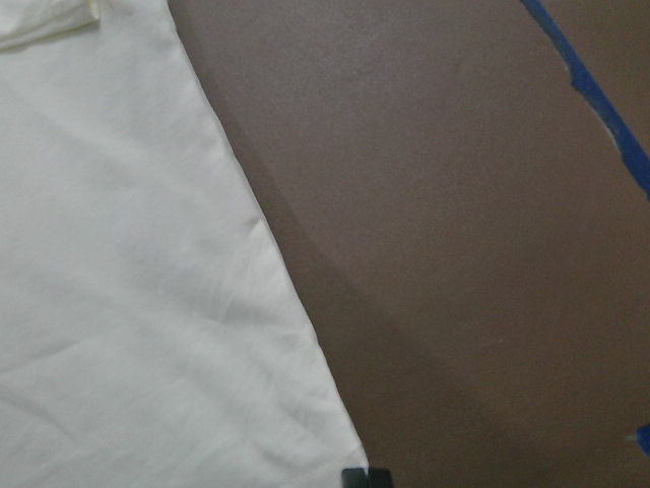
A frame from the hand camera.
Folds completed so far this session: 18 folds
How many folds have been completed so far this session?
18 folds have been completed so far this session.

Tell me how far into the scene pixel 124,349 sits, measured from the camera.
21 cm.

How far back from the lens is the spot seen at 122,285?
22 cm.

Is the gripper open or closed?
It looks closed.

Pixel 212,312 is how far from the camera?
21 cm.

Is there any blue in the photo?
Yes, there is.

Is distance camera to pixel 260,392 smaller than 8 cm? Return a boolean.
False

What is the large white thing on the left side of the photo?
It is a piece of white fabric with a few soft creases.

